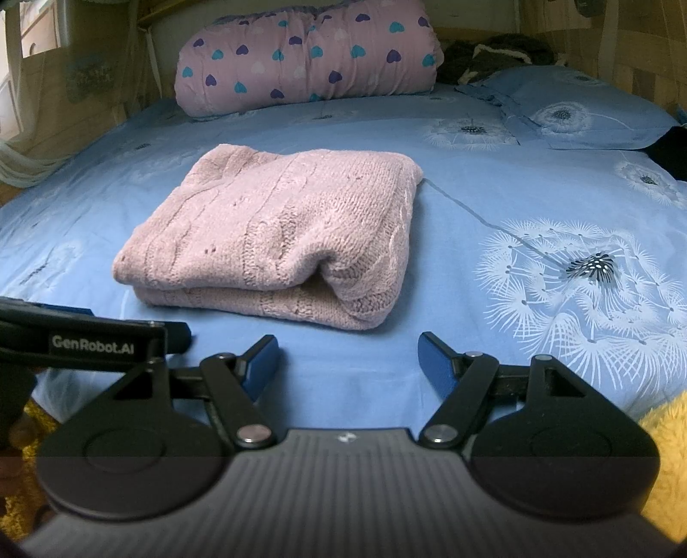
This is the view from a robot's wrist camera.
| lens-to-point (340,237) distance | 0.14 m |
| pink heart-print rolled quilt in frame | yes |
